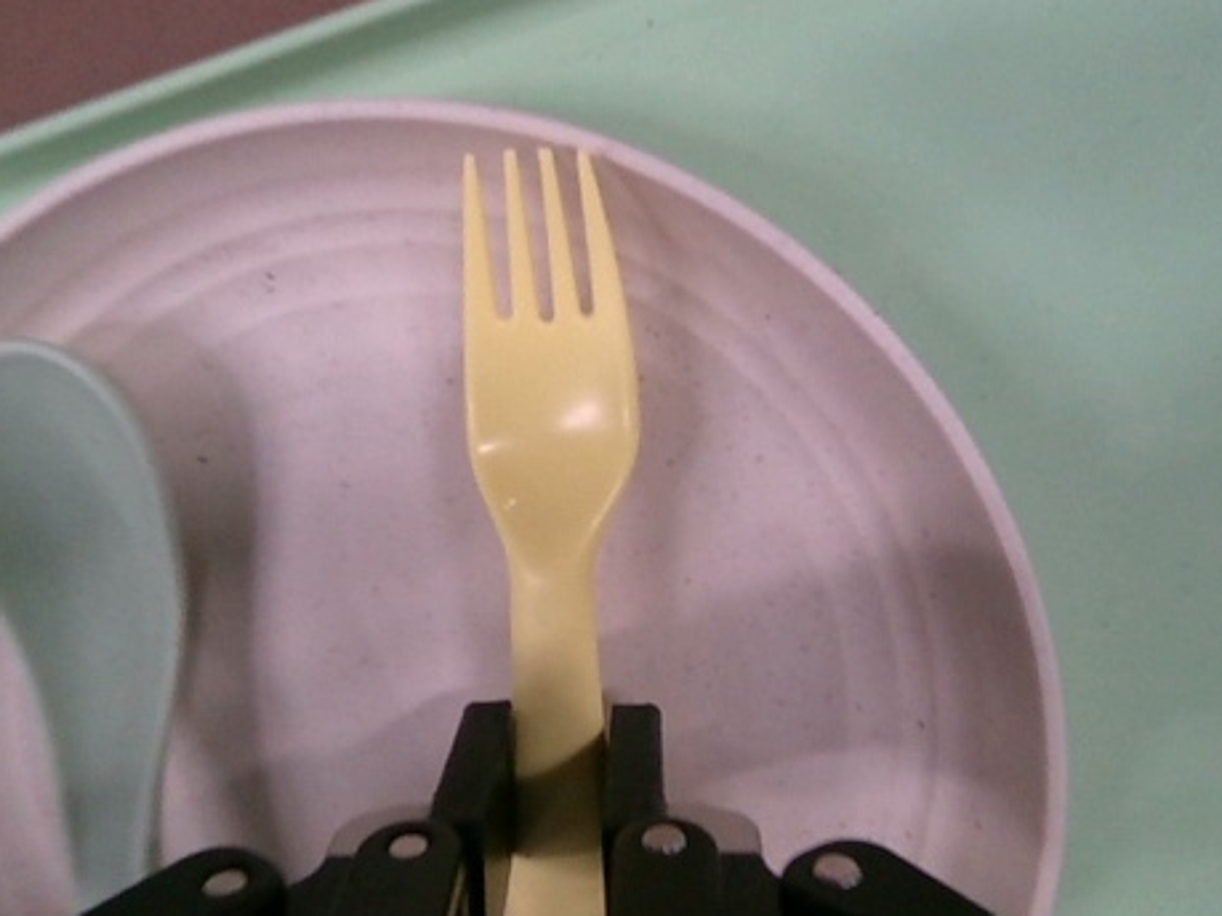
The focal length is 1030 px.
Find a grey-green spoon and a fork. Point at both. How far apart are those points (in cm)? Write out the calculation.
Grey-green spoon: pixel (51, 491), depth ≈ 16.7 cm
Fork: pixel (549, 366), depth ≈ 14.8 cm
Offset in the image plane ≈ 8.5 cm
Depth offset = 16.7 - 14.8 = 1.9 cm
Straight-line distance = √(offset in the image plane² + depth offset²) = √(8.5² + 1.9²) = 8.7 cm
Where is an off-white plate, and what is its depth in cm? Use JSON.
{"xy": [821, 592], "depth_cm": 16.9}
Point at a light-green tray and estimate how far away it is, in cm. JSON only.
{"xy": [1087, 51], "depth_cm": 16.1}
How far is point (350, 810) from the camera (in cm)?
17.6
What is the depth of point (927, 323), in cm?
16.6
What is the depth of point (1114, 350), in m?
0.164
